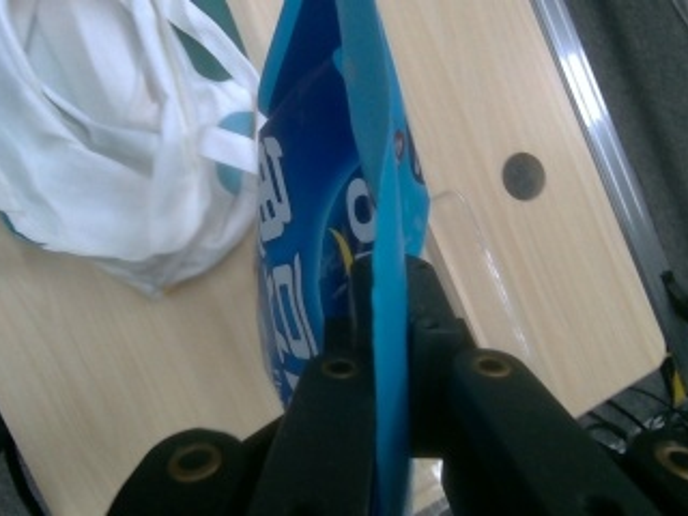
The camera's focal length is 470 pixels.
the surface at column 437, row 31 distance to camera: 454 mm
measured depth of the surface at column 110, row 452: 387 mm
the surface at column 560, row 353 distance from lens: 474 mm
